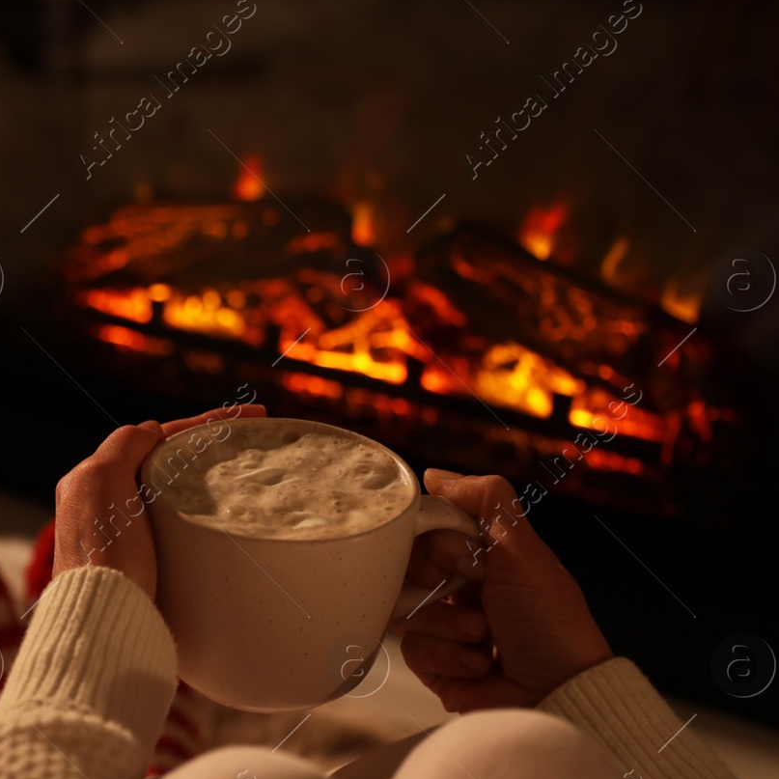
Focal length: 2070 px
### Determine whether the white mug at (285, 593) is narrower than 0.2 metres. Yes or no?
yes

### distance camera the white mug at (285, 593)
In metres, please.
0.865

